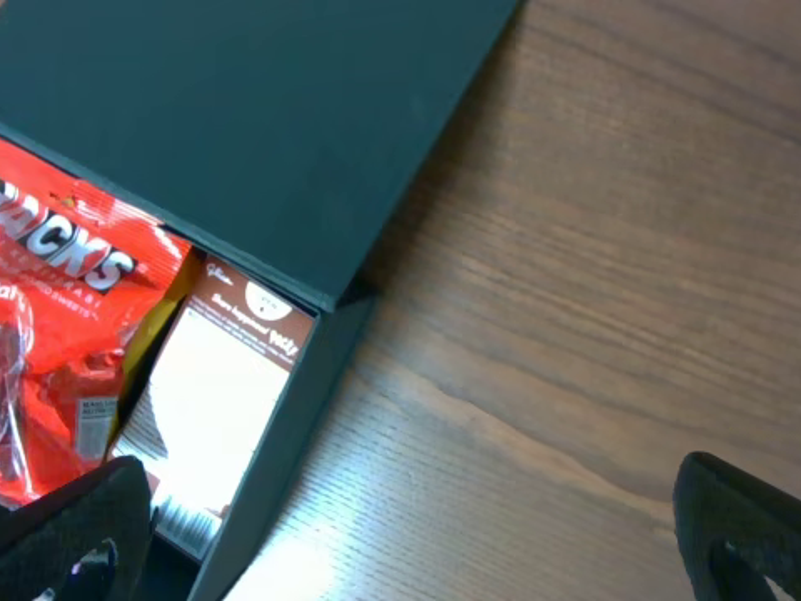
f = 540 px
The lid at pixel x=251, y=114 - up or down from the gripper axis in the wrist image? Direction: up.
How much more forward travel do the fingers need to be level with the snack bag at pixel x=65, y=261 (cm)? Round it. The snack bag at pixel x=65, y=261 is 14 cm ahead.
How far forward, along the gripper's axis, is the lid at pixel x=251, y=114 from the tips of the jaws (cm)? Round it. Something like 16 cm.
Must the jaws be moved left so they line up with the snack bag at pixel x=65, y=261? Yes.
Which way is the lid at pixel x=251, y=114 from the gripper, left or right? Left for the lid at pixel x=251, y=114.
